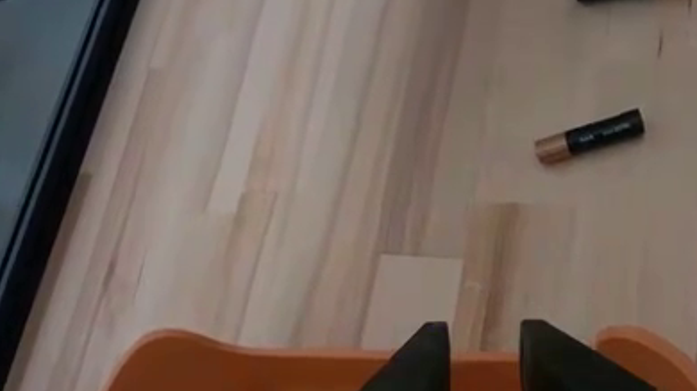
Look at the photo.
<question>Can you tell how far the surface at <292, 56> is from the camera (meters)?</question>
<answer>Looks like 0.350 m.</answer>
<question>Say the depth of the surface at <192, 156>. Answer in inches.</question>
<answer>Looks like 14.3 in.</answer>
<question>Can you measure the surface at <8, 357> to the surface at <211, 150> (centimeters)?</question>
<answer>It's about 18.6 cm.</answer>
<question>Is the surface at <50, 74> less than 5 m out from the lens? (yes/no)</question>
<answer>Yes</answer>
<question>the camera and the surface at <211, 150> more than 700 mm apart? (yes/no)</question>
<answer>No</answer>
